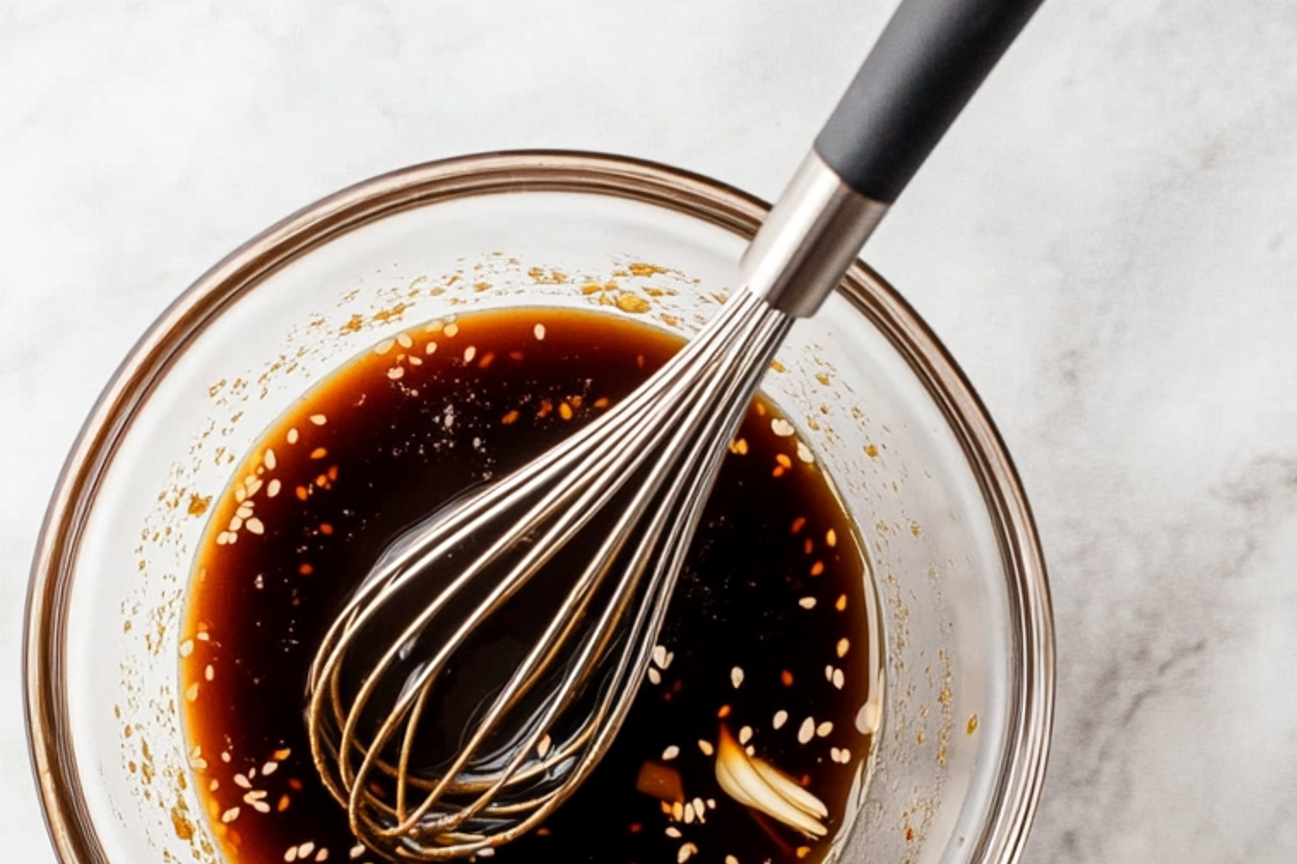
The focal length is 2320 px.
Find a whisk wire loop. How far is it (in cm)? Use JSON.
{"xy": [567, 637], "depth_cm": 43.6}
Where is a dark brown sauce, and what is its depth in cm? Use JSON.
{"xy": [649, 792], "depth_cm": 44.7}
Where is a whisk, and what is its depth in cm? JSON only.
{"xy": [628, 485], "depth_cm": 42.7}
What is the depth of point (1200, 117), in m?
0.48
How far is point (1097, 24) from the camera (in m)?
0.48
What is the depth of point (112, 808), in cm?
44.4
